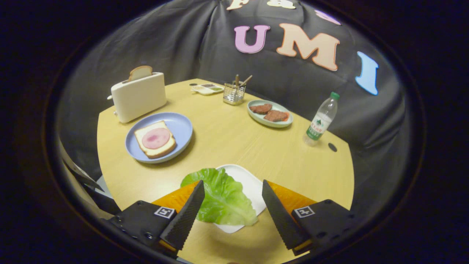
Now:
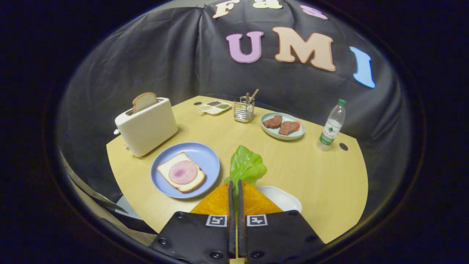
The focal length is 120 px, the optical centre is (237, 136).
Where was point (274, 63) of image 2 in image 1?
[275, 57]
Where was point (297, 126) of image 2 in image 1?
[285, 117]
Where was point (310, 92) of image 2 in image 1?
[306, 88]
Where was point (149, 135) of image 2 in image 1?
[138, 104]
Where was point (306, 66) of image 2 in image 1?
[306, 63]
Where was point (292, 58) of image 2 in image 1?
[293, 53]
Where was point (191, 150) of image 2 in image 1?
[171, 120]
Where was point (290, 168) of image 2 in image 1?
[266, 153]
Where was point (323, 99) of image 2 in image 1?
[319, 97]
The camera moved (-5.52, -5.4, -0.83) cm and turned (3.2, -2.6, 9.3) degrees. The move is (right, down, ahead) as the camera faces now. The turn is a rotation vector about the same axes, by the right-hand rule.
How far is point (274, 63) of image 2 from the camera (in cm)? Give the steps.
Match in image 1: (275, 57)
Lens distortion: too large to triangulate
Estimated depth ≈ 57.3 cm
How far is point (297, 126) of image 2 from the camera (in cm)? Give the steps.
Match in image 1: (285, 117)
Lens distortion: too large to triangulate
Estimated depth ≈ 48.6 cm
